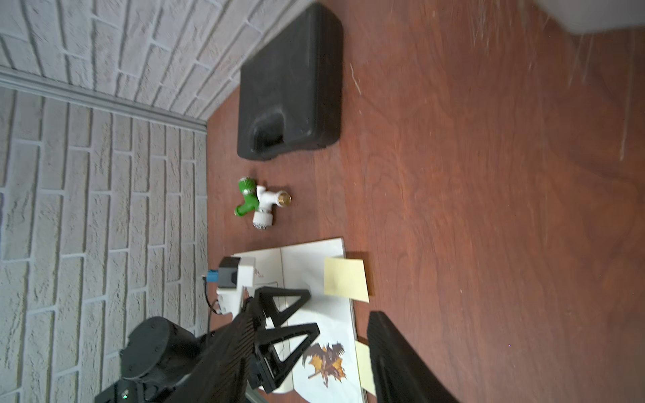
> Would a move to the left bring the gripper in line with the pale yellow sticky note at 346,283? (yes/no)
No.
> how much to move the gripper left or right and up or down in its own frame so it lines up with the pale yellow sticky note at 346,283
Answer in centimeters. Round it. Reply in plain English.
To line the gripper up with the pale yellow sticky note at 346,283 in its own frame, it should move 5 cm right and 17 cm down.
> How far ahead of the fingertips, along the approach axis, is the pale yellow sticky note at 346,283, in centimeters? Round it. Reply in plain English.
The fingertips would come level with the pale yellow sticky note at 346,283 after a forward move of 19 cm.
